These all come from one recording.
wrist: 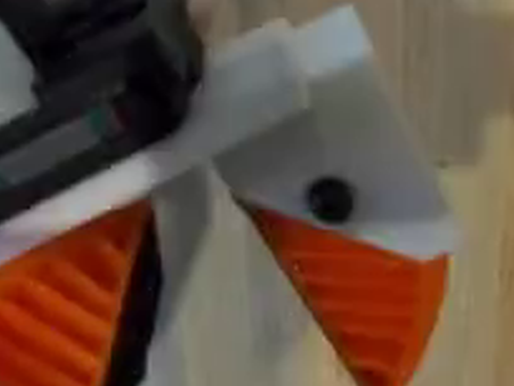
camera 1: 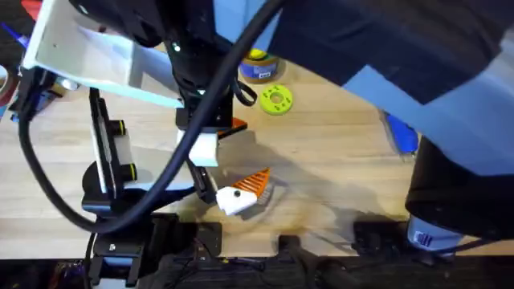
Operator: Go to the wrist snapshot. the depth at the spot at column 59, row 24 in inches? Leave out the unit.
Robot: 7.6
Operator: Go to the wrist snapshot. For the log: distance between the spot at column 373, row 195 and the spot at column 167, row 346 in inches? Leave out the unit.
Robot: 10.0
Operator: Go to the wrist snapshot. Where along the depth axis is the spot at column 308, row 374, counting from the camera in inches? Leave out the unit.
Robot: 17.2
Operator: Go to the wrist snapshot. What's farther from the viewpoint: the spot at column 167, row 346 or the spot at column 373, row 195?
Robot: spot at column 167, row 346
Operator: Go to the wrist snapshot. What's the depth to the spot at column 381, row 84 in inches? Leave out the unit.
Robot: 7.2
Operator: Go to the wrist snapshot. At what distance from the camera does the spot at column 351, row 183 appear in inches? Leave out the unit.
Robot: 7.6
